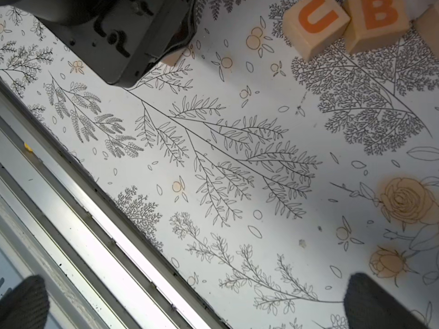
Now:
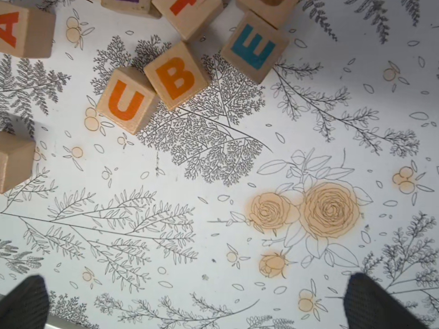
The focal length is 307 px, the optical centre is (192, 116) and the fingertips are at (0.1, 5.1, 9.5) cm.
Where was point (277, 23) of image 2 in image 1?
out of view
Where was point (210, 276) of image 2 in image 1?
[308, 245]
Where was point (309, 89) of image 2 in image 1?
out of view
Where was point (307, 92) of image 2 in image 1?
out of view
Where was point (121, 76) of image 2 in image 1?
out of view
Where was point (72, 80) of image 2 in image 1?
out of view
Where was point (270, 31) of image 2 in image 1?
out of view
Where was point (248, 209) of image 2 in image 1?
[381, 188]
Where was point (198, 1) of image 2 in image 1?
out of view
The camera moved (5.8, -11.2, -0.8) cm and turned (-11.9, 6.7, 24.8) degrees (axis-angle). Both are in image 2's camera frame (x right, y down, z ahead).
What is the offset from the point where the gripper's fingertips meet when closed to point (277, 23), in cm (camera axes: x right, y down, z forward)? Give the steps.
Same point in image 1: out of view, so can't triangulate
Depth ≈ 17.0 cm
Right of the camera ≈ 4.7 cm
Down from the camera ≈ -4.8 cm
From the fingertips = (right, down, depth) - fingertips = (4.7, -4.8, 17.0) - (0.1, 5.1, 9.5) = (4.6, -9.9, 7.5) cm
Would the fingertips close on that exact spot? no
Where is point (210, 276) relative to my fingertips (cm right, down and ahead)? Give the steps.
Same point in image 1: (308, 245)
Lens distortion: small
Without the rotation = (308, 245) rotated by (11.9, -6.7, -24.8) degrees = (291, 126)
Disparity in y = 126 - 276 = -150 px
Pixels from centre = 126 - 116 = 10 px
Depth = (focal length · move down - pixels from centre · move ahead) / disparity = (307 · (-11.2) - 10 · (-0.8)) / (-150) = (-3438.4 - (-8)) / (-150) = -3430.4 / (-150) = 22.9 cm
Right of the camera ≈ 1.3 cm
Down from the camera ≈ 11.1 cm
From the fingertips = (right, down, depth) - fingertips = (1.3, 11.1, 22.9) - (0.1, 5.1, 9.5) = (1.2, 6.0, 13.4) cm
Would the fingertips close on that exact spot? no
